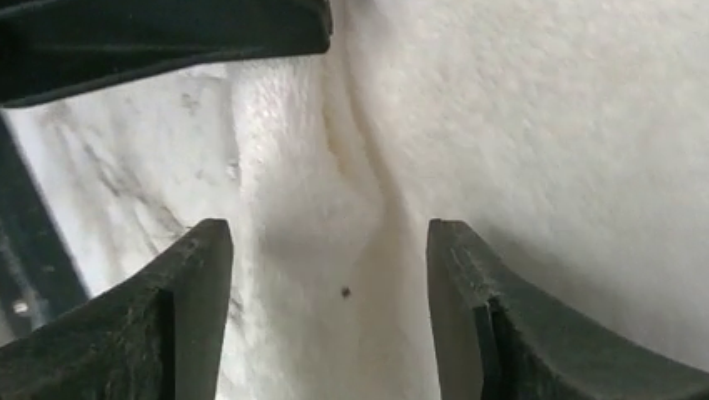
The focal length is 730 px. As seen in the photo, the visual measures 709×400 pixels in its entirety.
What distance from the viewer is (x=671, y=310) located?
12.2cm

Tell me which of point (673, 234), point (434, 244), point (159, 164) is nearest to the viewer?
point (673, 234)

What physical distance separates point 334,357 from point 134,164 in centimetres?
14.5

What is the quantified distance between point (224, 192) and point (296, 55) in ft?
0.290

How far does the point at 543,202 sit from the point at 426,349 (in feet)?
0.164

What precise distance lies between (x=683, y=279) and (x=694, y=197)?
0.014 metres

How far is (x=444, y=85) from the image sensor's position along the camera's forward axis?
0.474 feet

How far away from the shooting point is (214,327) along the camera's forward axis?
13.0 cm

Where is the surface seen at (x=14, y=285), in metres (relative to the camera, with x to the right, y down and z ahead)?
(-0.194, 0.048, 0.418)

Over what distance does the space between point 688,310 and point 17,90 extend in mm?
139

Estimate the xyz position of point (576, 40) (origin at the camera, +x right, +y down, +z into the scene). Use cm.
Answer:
(3.8, -2.7, 12.1)

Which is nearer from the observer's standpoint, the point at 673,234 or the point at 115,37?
the point at 673,234

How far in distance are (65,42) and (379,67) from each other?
68 millimetres

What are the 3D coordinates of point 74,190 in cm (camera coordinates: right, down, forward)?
(-12.9, -0.5, 33.4)

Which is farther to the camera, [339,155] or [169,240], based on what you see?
[169,240]

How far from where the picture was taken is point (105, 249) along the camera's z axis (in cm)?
32.2

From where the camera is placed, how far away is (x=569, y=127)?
0.415ft

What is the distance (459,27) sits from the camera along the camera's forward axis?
13.8 cm

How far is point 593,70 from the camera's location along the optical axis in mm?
121

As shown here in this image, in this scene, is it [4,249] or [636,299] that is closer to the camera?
[636,299]

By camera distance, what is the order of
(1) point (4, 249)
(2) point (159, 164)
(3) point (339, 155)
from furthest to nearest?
(1) point (4, 249) → (2) point (159, 164) → (3) point (339, 155)

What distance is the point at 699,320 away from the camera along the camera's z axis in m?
0.118

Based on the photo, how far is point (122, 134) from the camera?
28.5 cm
